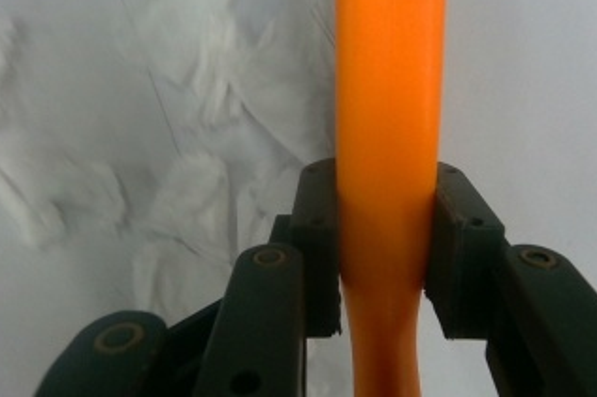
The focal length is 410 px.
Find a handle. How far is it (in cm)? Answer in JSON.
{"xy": [387, 59], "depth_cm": 7.9}
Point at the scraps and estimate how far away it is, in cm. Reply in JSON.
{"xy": [27, 200], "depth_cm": 14.3}
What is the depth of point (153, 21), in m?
0.15
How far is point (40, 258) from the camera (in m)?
0.15
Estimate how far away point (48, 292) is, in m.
0.15
